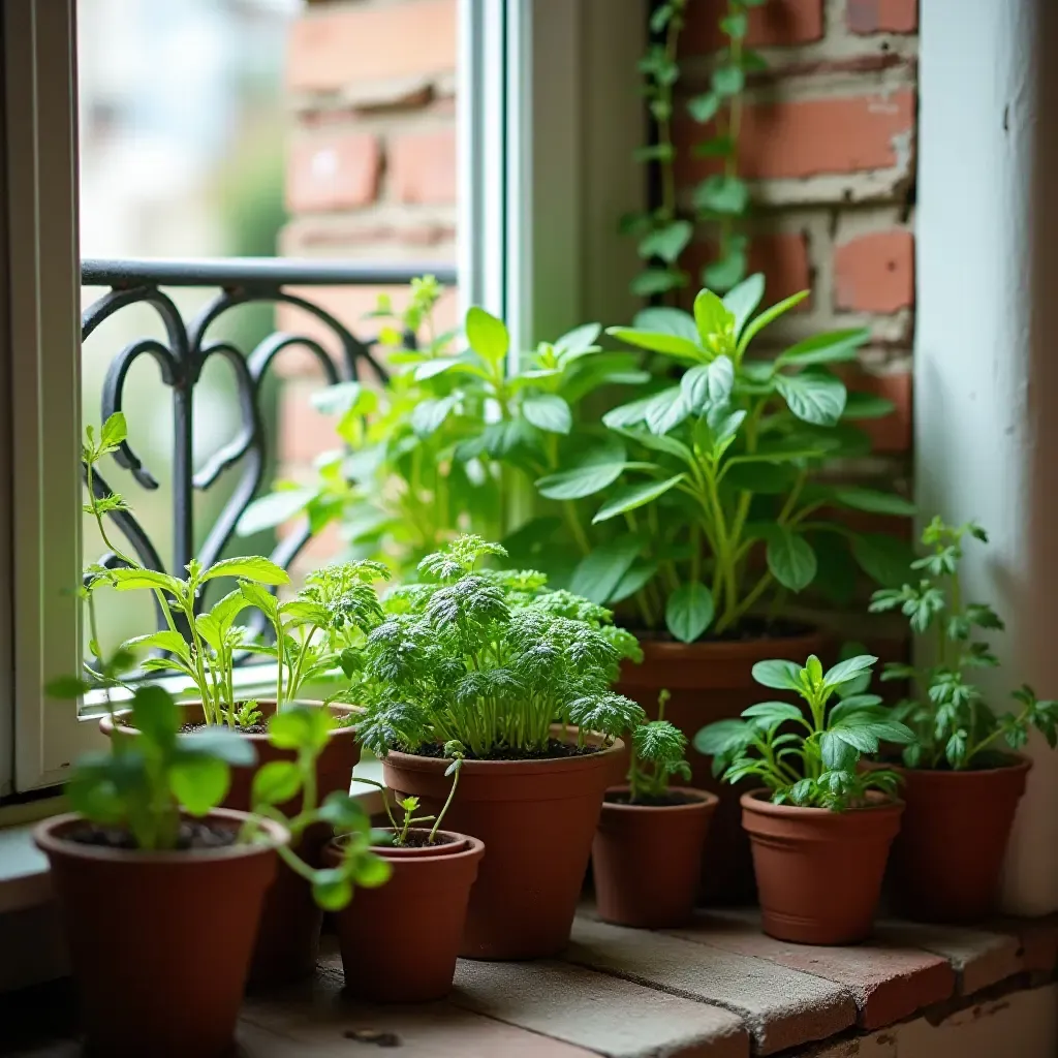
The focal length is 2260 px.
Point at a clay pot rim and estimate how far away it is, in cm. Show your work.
Position in the image: (254, 737)
Edge pixels: (99, 723), (362, 711)
Size in pixels = √((362 − 99)² + (723 − 711)²) = 263 px
Real size ≈ 16.6 cm
Distance from the camera = focal length × real size / size in pixels = 2260 × 16.6 / 263 = 142.6 cm
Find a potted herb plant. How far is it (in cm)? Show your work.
Position in the image: (723, 512)
Edge pixels: (707, 889), (753, 275)
Size in pixels = √((753 − 707)² + (889 − 275)²) = 616 px
Real size ≈ 44.3 cm
Distance from the camera = focal length × real size / size in pixels = 2260 × 44.3 / 616 = 162.5 cm
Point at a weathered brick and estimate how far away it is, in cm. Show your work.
Position in the image: (847, 966)
Edge pixels: (667, 930), (946, 996)
Size in pixels = √((946 − 667)² + (996 − 930)²) = 287 px
Real size ≈ 19.0 cm
Distance from the camera = focal length × real size / size in pixels = 2260 × 19.0 / 287 = 149.6 cm
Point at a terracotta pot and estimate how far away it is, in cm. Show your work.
Position in the image: (288, 888)
Edge pixels: (273, 702), (290, 978)
Size in pixels = √((290 − 273)² + (978 − 702)²) = 277 px
Real size ≈ 17.5 cm
Distance from the camera = focal length × real size / size in pixels = 2260 × 17.5 / 277 = 142.8 cm
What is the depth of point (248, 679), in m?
1.644
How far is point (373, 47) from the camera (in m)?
2.105
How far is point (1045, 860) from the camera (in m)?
1.630
